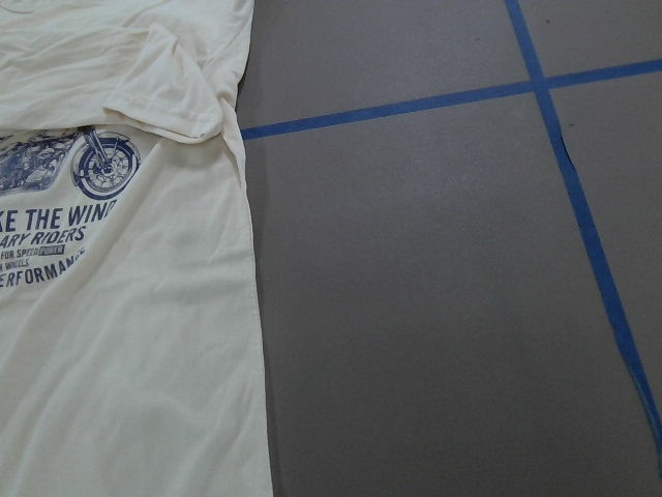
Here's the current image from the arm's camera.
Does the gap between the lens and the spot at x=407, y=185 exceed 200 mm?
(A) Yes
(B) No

A

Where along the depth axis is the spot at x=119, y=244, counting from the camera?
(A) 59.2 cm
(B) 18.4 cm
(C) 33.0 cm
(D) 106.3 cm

C

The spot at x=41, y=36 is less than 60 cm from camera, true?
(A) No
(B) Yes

B

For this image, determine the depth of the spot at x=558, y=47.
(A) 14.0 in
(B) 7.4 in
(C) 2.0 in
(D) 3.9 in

A

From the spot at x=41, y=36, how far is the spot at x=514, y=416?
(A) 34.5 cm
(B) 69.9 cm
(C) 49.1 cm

C

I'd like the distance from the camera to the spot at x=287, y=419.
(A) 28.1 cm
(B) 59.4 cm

A

